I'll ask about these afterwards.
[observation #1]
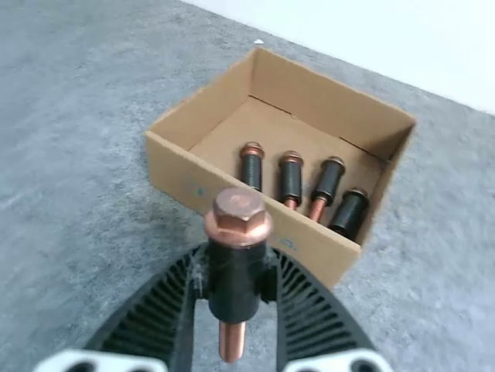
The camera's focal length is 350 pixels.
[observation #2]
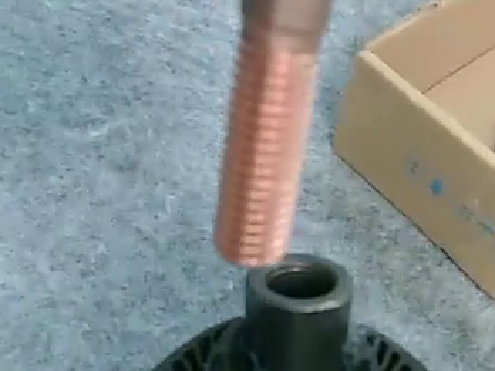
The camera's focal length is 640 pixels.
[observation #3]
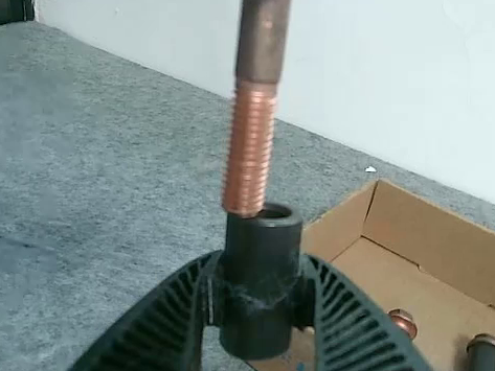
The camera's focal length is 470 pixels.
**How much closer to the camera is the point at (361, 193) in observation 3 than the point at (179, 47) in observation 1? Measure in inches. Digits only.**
2.8

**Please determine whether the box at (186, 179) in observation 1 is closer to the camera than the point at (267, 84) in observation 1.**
yes

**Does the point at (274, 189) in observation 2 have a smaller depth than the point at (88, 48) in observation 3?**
yes

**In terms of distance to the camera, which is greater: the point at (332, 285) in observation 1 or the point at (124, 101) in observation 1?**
point at (124, 101) in observation 1

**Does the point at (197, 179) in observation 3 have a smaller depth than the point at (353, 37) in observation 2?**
no

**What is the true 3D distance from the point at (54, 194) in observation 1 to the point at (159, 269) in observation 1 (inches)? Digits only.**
3.7

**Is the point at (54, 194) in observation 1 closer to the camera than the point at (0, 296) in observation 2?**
no

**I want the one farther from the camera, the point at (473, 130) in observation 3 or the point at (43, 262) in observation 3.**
point at (473, 130) in observation 3

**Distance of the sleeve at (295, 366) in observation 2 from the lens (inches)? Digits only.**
4.3

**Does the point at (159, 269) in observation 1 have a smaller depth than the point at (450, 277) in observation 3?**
yes

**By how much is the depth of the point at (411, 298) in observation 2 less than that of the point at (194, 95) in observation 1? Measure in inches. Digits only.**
1.7

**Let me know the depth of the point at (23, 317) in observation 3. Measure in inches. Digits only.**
10.3

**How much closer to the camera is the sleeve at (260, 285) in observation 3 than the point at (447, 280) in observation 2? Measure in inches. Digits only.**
4.2

